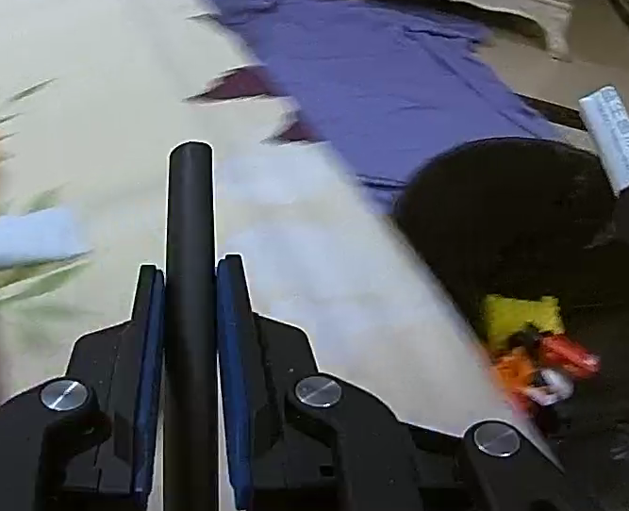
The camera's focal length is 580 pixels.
Which one is less deep in the scene, the stiff black stick at x=188, y=316 or pixel x=237, y=133? Answer: the stiff black stick at x=188, y=316
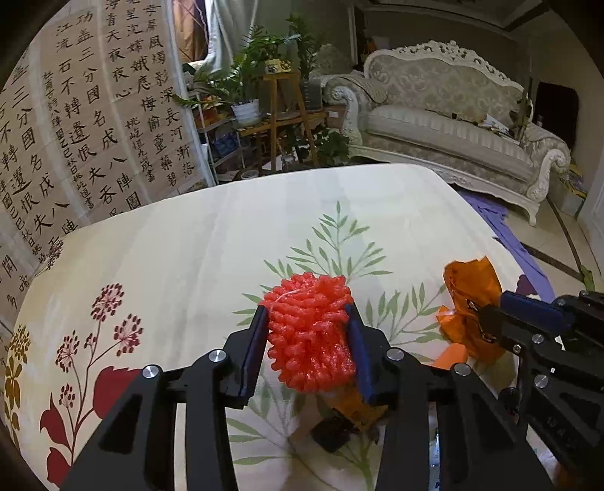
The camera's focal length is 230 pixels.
Which one is less deep in the scene, pixel x=459, y=171 or pixel x=348, y=124? Answer: pixel x=459, y=171
